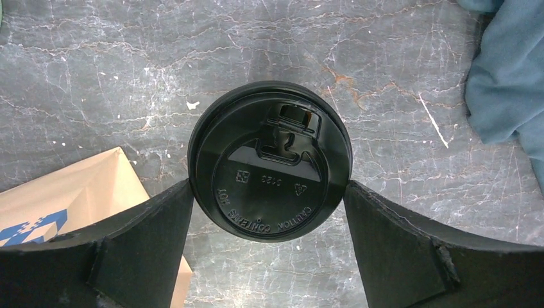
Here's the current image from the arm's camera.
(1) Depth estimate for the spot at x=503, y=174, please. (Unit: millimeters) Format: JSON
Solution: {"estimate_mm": 298}
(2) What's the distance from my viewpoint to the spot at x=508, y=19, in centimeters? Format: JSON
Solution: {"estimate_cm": 20.2}
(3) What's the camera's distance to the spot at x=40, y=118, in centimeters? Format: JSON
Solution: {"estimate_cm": 23.3}
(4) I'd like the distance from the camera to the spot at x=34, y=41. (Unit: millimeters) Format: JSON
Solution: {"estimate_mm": 215}
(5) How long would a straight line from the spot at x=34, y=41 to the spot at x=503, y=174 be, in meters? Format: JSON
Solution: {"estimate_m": 0.458}
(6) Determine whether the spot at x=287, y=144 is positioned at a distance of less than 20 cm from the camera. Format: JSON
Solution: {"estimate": true}
